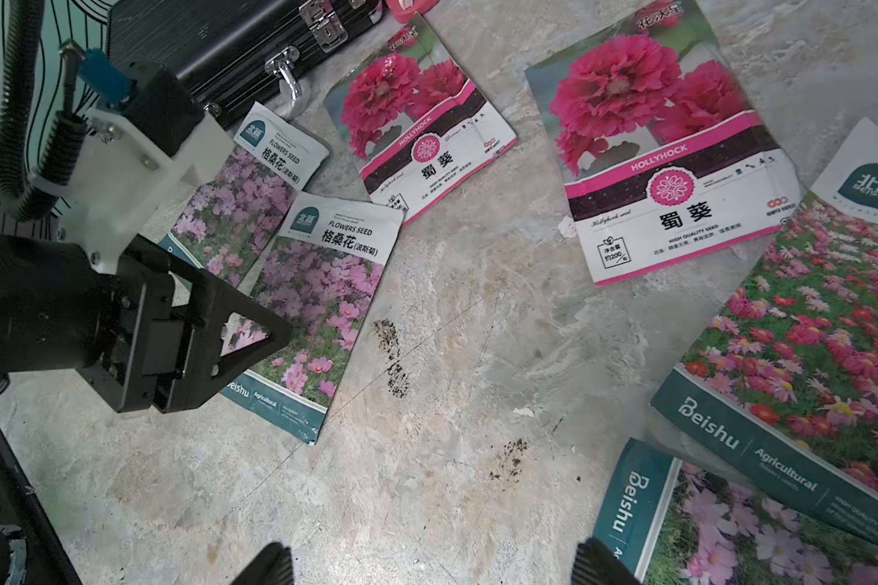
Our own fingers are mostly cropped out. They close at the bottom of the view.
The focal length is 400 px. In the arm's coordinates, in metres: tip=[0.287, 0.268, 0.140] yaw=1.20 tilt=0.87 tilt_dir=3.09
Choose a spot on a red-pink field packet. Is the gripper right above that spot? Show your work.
Red-pink field packet: at (857, 329)
Where the gripper would land: (510, 524)
Offset right in the picture ≈ 0.166 m
Offset up in the picture ≈ 0.082 m
Picture right, in the arm's axes = (cos(yaw), sin(yaw)) = (cos(1.20), sin(1.20)) = (0.362, 0.932)
Picture up, in the arm's axes = (-sin(yaw), cos(yaw)) = (-0.932, 0.362)
Move = offset right * picture right + offset up * picture up = 0.166 * (0.362, 0.932) + 0.082 * (-0.932, 0.362) = (-0.016, 0.184) m
Goal = tip + move = (0.287, 0.268) + (-0.016, 0.184) = (0.271, 0.452) m
Length of the move = sqrt((-0.016)^2 + 0.184^2) = 0.185 m
Lined up (within 0.02 m)? 0.185 >= 0.02, so no
